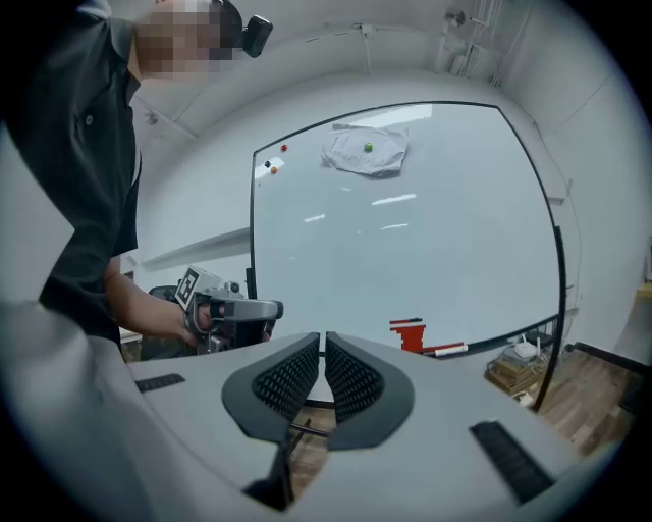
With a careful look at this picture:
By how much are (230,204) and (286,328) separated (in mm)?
1140

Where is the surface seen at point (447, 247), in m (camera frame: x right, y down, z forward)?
(0.352, -0.035, 0.379)

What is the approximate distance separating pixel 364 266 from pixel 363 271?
16 mm

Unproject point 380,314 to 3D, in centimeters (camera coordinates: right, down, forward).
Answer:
(16.2, 16.5, 43.3)

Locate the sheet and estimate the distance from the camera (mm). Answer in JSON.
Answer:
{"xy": [367, 154], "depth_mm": 462}

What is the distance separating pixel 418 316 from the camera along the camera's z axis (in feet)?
1.299

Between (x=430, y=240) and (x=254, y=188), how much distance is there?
720mm

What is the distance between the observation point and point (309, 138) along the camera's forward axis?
54.6cm

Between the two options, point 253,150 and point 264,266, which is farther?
point 253,150

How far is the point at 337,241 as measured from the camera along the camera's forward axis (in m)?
0.487

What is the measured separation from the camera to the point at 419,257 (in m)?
0.406

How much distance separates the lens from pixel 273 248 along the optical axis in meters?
0.568

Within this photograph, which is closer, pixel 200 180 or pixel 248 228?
pixel 248 228

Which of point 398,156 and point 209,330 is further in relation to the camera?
point 398,156

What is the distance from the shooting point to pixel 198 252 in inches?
53.34

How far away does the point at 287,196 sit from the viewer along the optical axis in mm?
559

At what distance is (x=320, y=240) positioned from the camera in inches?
19.96

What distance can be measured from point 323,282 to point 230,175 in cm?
137.1
